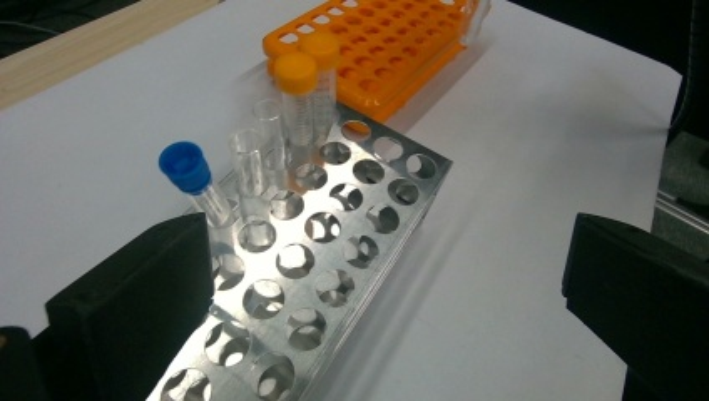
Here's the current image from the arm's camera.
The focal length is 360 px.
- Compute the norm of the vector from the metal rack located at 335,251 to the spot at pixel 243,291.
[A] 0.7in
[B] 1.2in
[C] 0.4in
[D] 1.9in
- D
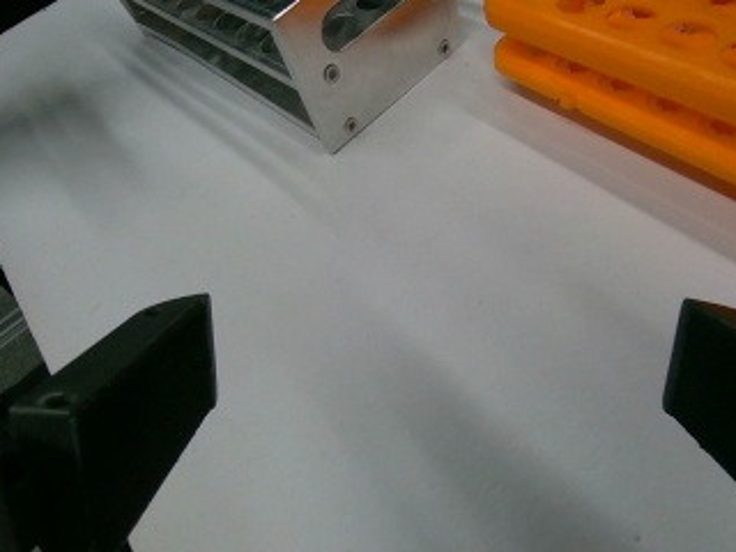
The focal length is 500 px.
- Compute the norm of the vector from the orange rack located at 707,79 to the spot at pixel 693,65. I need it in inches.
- 0.3in
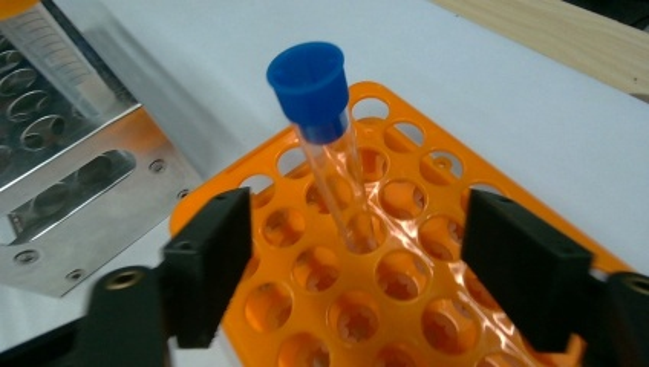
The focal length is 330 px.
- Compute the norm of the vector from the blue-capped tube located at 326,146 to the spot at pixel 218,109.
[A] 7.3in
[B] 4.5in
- A
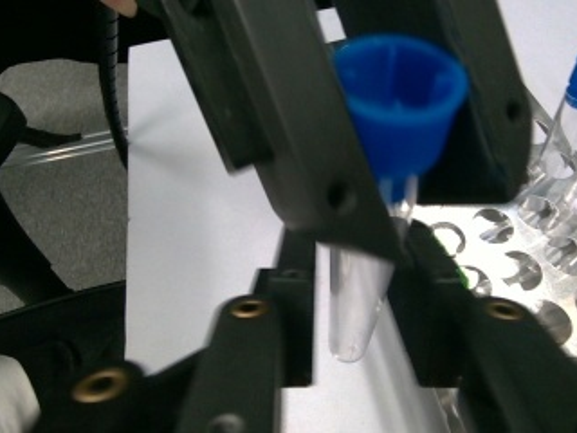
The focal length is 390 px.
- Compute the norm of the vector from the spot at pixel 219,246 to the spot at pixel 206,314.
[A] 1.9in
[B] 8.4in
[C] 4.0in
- A
